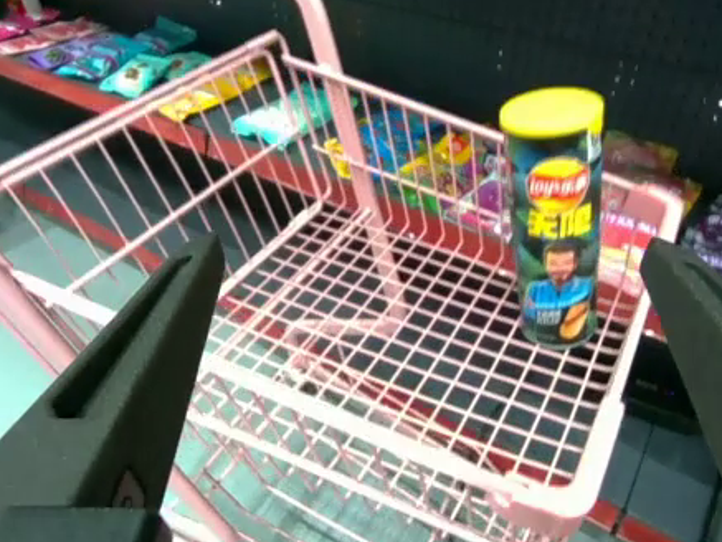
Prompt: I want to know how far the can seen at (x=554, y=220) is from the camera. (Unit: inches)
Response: The can seen at (x=554, y=220) sits about 14.6 inches away.

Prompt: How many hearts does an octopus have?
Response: An octopus has three hearts.

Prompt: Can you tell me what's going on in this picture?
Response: A Lay's canister stands in a pink wire shopping cart, with dark gripper jaws at the edges and shelves of colourful snack packets behind.

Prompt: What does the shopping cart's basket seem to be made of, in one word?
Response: Metal

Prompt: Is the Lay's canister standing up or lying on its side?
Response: It is standing upright.

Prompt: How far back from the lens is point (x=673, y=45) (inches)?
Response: Roughly 27.3 inches.

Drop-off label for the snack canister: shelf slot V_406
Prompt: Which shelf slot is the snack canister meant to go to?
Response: It should go to shelf slot V_406.

